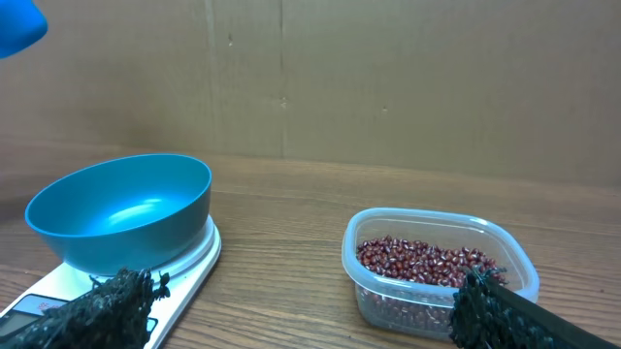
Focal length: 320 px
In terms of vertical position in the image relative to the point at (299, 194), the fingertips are further down.
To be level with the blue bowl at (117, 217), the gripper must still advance 24.6 centimetres.
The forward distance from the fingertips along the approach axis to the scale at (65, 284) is 16.0 centimetres.
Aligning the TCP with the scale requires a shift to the left.
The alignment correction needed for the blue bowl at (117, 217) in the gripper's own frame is 23.0 centimetres to the left and 13.4 centimetres down.
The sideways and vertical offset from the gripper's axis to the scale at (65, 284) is 24.0 centimetres to the left and 15.6 centimetres down.
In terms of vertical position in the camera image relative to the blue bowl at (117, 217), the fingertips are further down.
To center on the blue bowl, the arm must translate left.
